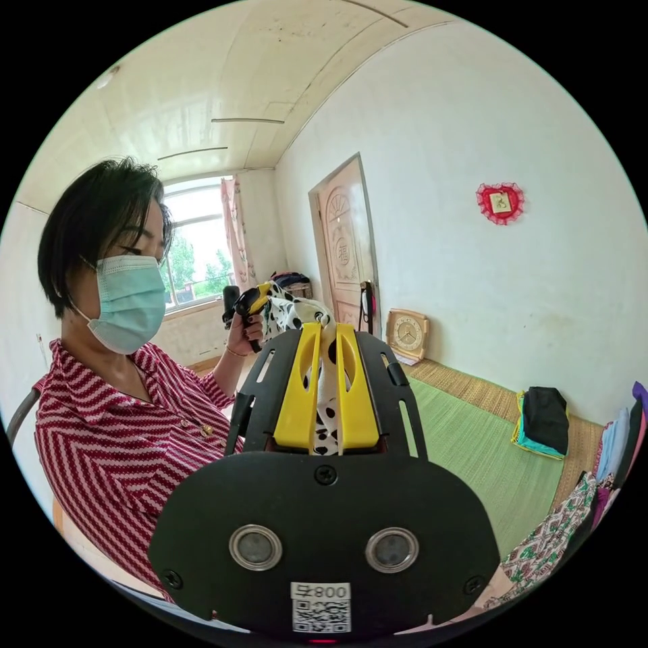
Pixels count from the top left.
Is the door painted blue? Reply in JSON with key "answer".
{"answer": "no"}

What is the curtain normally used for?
Covering a window

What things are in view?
A masked person in a striped shirt, black and yellow grippers, spotted fabric, a window with a curtain, a door, a clock, a red wall decoration, floor mats and clothes are in view.

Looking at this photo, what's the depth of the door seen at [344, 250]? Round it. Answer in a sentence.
I'd estimate 1.7 m.

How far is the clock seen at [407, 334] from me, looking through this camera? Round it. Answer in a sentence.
The depth is 1.3 m.

